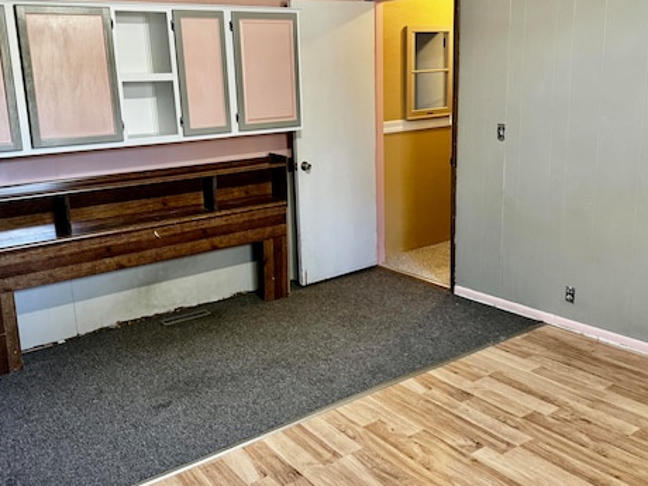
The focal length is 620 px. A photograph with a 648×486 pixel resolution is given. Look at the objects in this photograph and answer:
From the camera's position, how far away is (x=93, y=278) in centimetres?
366

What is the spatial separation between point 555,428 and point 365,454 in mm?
828

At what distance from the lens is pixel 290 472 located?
2.42 meters

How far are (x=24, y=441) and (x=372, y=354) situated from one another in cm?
176

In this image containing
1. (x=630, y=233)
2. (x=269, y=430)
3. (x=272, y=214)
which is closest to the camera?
(x=269, y=430)

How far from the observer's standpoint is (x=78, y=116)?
320 centimetres

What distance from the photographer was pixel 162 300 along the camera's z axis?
397 cm

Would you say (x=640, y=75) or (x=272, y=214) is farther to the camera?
(x=272, y=214)

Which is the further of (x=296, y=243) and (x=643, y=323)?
(x=296, y=243)

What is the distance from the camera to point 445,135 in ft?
17.5

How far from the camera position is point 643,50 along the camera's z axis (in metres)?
3.07

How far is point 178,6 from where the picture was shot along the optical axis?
3.41 metres

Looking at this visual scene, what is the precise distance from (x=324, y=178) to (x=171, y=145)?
114 cm

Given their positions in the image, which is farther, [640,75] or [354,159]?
[354,159]

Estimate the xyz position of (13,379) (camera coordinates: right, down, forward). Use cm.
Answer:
(-163, 72, 316)

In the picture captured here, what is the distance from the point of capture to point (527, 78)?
356cm

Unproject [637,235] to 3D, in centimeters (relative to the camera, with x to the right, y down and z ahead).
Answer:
(161, -4, 328)

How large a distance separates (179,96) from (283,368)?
166 cm

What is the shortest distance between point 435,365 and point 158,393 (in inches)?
55.9

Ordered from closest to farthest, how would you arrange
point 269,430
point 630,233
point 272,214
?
point 269,430 → point 630,233 → point 272,214

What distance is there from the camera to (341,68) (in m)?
4.30

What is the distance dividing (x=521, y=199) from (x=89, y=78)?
2.57 metres

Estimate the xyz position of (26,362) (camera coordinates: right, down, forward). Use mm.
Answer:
(-1646, 662, 3337)
